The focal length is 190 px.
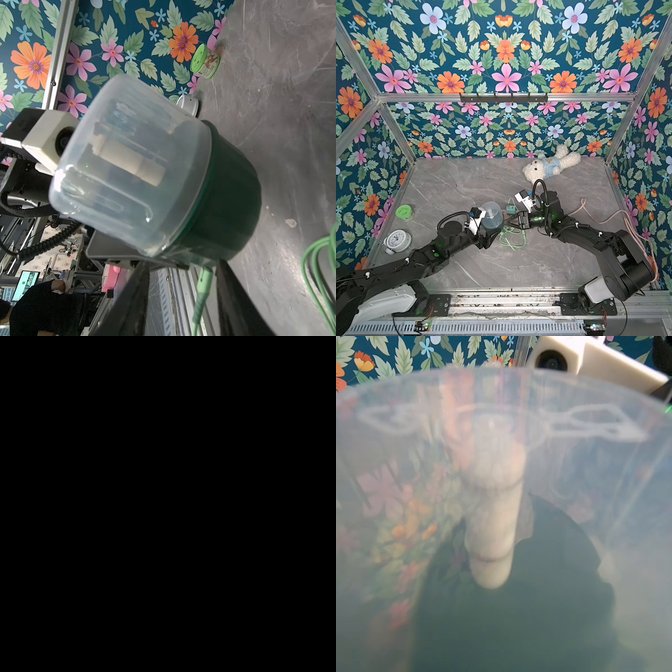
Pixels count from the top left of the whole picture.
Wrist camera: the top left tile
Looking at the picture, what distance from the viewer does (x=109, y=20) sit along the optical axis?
53.3 cm

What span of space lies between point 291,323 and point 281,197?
4.72 inches

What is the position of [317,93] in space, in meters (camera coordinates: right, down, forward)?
(0.184, -0.085, 0.221)

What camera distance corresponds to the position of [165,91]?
650 millimetres

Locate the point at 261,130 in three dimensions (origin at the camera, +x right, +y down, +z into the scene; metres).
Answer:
(0.148, -0.056, 0.289)

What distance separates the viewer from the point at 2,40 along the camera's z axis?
51.7 centimetres

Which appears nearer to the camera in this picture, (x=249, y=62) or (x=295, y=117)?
(x=295, y=117)

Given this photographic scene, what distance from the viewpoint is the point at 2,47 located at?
52.4 centimetres

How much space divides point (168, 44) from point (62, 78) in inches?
13.29

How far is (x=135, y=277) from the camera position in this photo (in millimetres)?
86

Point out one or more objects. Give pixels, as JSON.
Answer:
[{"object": "cable", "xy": [335, 262]}, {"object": "green plug", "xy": [202, 278]}]

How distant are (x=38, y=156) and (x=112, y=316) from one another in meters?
0.109

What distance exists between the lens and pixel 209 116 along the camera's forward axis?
1.484 feet

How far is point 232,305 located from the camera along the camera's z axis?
6.5 cm

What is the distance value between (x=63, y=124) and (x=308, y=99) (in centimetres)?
27.4

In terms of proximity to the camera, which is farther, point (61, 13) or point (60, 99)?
point (60, 99)

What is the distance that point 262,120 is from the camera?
0.292m

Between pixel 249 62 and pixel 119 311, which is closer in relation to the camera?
pixel 119 311
